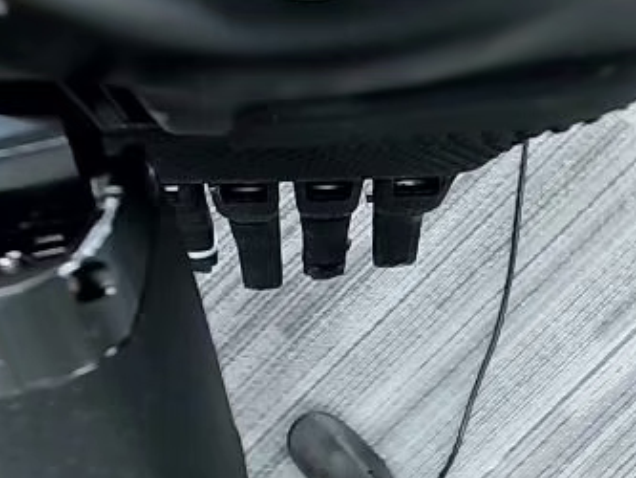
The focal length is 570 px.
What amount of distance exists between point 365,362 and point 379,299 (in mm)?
59

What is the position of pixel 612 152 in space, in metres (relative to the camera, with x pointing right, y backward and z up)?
(0.263, -0.570, 0.074)

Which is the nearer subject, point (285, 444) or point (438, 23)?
point (438, 23)

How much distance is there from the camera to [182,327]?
65 mm

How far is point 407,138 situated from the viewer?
70 mm

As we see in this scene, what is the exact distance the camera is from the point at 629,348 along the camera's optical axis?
522mm

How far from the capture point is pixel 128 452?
0.190 feet

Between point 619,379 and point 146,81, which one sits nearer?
point 146,81

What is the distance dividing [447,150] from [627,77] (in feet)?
0.065

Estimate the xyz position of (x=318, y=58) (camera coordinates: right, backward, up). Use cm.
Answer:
(0.0, -5.3, 1.5)

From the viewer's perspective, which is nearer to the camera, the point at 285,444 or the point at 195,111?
the point at 195,111

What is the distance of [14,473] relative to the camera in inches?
2.18

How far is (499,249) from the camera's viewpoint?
547mm

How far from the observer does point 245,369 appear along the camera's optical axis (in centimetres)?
51.7

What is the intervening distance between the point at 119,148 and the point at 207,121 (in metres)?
0.012

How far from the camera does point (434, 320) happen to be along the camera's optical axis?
1.738 ft

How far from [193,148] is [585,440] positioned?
52.9cm

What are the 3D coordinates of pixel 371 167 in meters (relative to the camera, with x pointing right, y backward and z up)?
(0.007, -0.079, 0.009)

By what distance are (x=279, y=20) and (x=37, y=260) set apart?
0.031m

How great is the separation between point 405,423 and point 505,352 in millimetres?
108

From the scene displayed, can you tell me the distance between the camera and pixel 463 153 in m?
0.079
